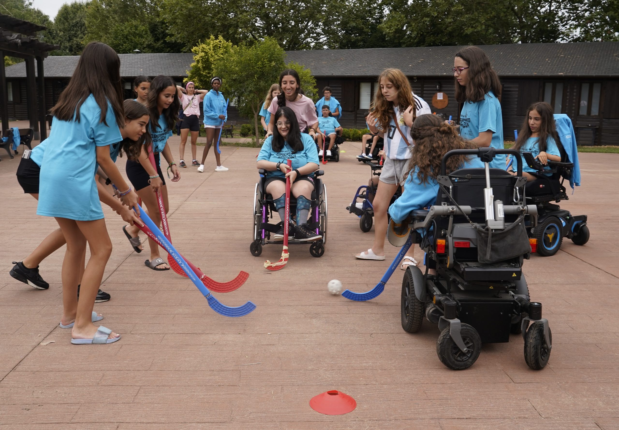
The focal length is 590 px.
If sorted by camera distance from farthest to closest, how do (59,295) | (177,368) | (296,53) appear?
1. (296,53)
2. (59,295)
3. (177,368)

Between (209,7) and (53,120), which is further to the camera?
(209,7)

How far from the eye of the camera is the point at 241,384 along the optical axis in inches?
128

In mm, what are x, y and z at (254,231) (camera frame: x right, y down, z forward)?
(-567, 166, 6074)

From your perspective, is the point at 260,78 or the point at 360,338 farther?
the point at 260,78

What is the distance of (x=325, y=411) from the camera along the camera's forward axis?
116 inches

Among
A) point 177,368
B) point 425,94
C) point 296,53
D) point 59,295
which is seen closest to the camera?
point 177,368

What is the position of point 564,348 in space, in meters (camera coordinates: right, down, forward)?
(1.62, 0.85, 3.77)

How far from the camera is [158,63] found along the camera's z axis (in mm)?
34188

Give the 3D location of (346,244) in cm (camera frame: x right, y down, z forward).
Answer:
(42, 34, 666)

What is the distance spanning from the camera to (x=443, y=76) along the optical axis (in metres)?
27.2

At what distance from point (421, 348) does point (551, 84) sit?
2571cm

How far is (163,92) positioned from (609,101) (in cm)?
2494

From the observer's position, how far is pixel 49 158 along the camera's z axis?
357 centimetres

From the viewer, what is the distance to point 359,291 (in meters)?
4.96

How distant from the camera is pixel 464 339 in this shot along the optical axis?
3.43 meters

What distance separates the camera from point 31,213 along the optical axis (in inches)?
318

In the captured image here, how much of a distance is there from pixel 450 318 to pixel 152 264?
3.14m

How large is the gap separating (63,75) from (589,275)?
3308cm

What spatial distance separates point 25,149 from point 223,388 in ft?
53.0

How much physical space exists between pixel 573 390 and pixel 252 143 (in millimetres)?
18241

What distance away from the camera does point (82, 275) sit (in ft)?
14.6

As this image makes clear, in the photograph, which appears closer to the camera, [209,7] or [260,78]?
[260,78]
